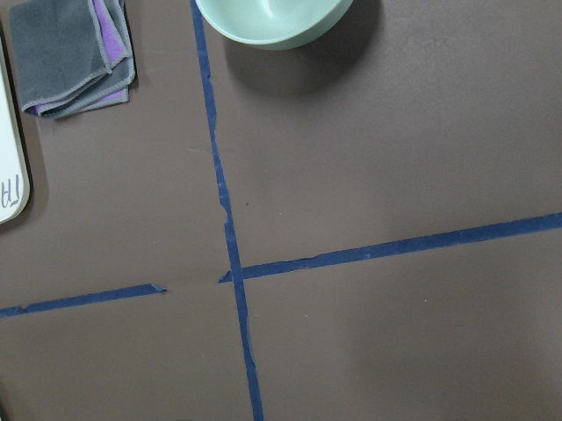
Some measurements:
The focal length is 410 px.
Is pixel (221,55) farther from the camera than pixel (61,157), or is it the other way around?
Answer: Pixel (61,157) is the more distant one.
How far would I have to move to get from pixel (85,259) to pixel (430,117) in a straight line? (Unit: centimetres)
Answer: I'd say 34.8 cm.
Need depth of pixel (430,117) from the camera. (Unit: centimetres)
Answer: That's 29.7 cm.
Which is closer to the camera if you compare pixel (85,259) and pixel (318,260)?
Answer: Pixel (318,260) is the nearer one.
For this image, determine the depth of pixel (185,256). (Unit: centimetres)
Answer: Close to 36.8 cm.
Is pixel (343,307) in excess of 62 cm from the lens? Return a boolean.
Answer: false
